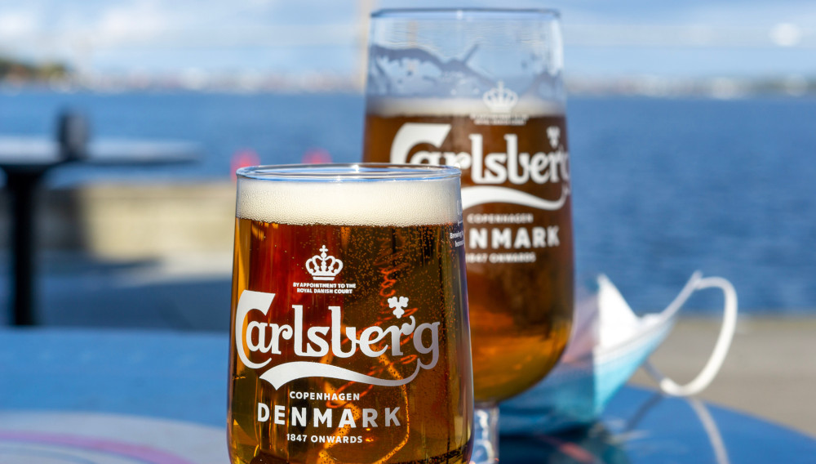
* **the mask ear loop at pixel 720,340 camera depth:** 64.1 centimetres.
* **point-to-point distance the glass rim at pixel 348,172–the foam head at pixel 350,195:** 2.1 centimetres.
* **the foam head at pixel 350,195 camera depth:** 42.0 centimetres.
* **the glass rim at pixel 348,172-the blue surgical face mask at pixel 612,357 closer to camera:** The glass rim.
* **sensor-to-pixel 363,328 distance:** 41.5 centimetres.
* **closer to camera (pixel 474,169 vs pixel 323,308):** Pixel 323,308.
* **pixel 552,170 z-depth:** 52.4 centimetres.
